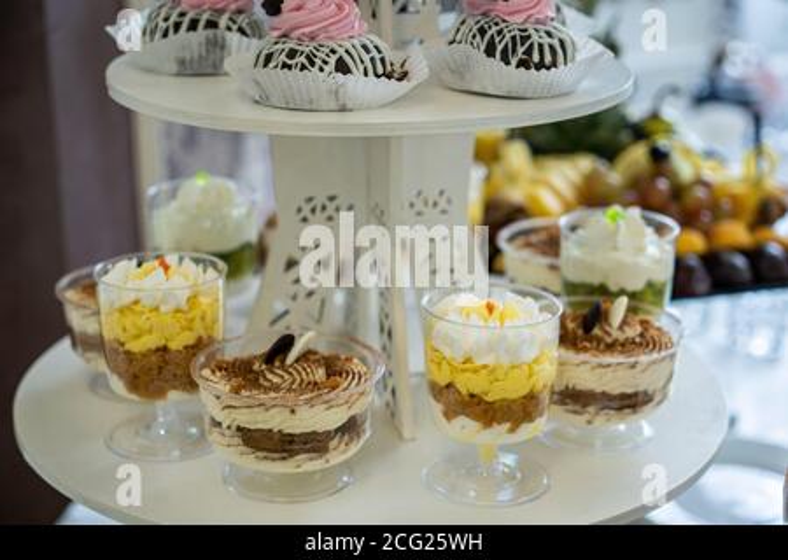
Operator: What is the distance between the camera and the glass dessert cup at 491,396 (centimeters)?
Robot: 84.2 cm
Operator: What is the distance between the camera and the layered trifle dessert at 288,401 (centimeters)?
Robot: 82.4 cm
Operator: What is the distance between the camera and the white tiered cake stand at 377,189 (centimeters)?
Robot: 92.4 cm
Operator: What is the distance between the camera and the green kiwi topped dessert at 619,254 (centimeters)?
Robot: 98.5 cm
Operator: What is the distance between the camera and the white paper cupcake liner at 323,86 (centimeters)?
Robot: 82.0 cm
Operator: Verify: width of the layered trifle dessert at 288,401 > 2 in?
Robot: Yes
